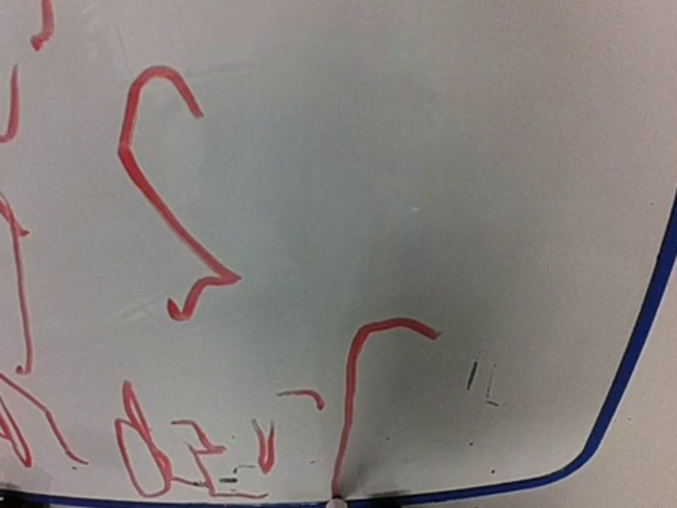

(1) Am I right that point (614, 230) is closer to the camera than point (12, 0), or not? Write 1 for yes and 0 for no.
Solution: 0
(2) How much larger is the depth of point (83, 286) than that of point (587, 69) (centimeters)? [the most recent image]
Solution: 2.7 cm
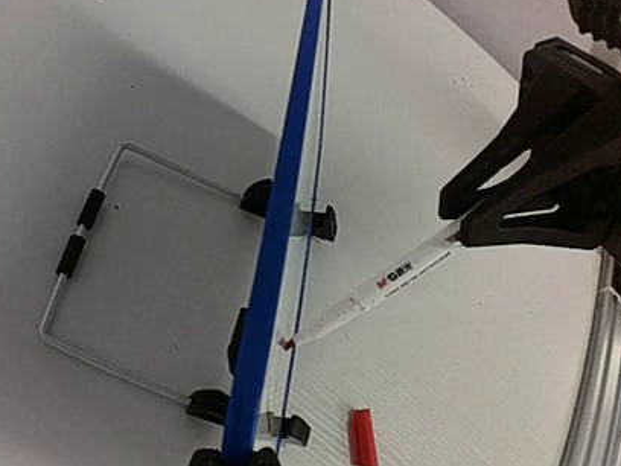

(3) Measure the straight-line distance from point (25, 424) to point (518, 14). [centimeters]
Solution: 79.4 cm
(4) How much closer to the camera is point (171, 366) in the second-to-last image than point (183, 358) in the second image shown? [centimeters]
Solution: 17.8 cm
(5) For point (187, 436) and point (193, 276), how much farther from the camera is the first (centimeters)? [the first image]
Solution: 3.2 cm
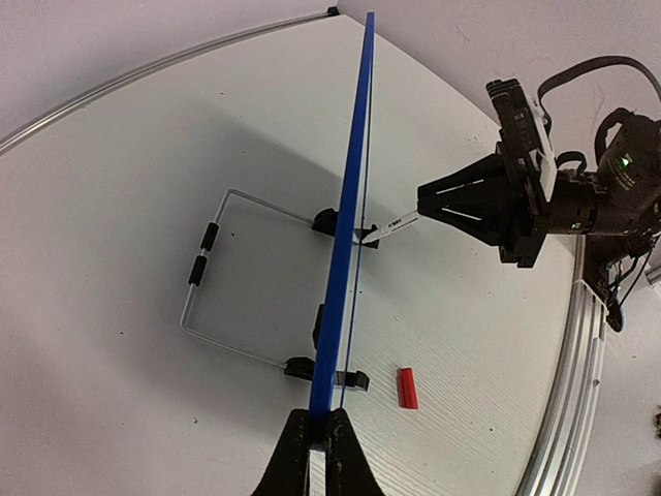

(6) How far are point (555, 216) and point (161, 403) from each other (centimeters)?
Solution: 35.4 cm
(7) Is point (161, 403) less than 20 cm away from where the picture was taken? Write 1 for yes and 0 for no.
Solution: 0
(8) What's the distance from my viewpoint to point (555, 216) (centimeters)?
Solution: 24.3 cm
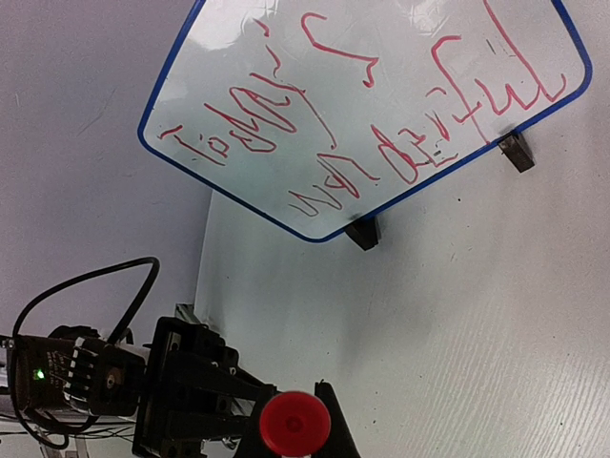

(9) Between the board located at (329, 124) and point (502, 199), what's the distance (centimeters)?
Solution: 13.8 cm
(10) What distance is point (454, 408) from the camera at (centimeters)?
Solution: 21.2 cm
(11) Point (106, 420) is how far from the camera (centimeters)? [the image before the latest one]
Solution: 22.1 cm
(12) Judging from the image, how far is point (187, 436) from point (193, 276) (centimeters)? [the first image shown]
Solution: 6.1 cm
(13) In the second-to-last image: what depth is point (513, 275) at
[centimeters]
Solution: 45.0 cm
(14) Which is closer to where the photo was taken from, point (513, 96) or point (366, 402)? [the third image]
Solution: point (513, 96)
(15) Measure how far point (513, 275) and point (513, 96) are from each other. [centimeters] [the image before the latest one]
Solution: 32.9 cm
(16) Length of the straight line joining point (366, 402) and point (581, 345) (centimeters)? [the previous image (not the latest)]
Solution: 37.4 cm
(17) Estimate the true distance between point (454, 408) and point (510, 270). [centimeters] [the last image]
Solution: 11.6 cm
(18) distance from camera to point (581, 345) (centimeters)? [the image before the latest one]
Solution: 41.8 cm
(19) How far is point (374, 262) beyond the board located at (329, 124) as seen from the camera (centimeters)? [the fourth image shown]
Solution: 8.7 cm
